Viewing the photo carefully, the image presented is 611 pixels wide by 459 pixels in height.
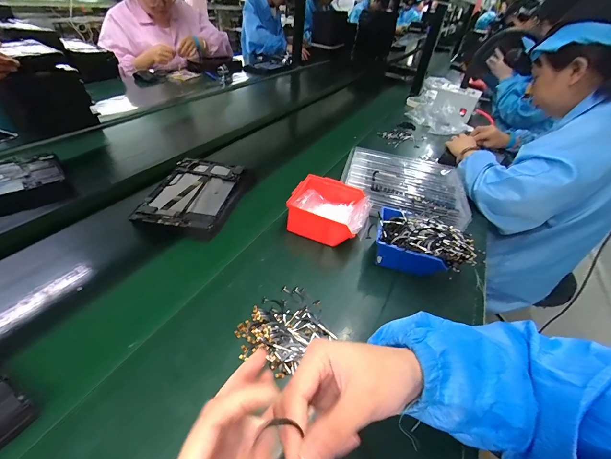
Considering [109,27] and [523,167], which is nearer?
[523,167]

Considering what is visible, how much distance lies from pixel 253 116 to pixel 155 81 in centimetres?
55.9

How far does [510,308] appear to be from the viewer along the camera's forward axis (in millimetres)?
779

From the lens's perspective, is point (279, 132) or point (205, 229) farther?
point (279, 132)

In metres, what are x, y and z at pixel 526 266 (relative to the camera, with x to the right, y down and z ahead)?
(0.557, 0.094, 0.718)

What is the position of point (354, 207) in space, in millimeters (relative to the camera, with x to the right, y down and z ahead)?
(96, -43, 560)

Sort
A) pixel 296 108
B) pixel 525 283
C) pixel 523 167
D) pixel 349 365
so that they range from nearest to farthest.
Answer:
pixel 349 365 < pixel 523 167 < pixel 525 283 < pixel 296 108

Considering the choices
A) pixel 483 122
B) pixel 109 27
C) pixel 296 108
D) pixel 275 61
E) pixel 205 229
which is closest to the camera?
pixel 205 229

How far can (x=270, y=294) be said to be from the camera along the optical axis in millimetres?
441

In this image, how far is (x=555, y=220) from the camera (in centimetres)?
61.7

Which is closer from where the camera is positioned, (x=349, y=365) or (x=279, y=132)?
(x=349, y=365)

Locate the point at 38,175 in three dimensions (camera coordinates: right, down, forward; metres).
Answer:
(-0.521, -0.104, 0.557)

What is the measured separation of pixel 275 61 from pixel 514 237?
1286mm

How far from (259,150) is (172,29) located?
26.52 inches

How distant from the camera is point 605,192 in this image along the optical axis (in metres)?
0.548

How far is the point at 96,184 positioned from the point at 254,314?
28.54 inches

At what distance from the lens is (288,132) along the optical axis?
164.3 centimetres

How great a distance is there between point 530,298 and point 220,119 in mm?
1514

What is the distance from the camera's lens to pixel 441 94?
38.27 inches

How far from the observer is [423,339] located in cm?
22.9

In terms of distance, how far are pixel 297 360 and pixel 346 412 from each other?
197mm

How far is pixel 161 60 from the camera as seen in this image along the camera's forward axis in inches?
44.42

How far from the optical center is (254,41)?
146.8 cm
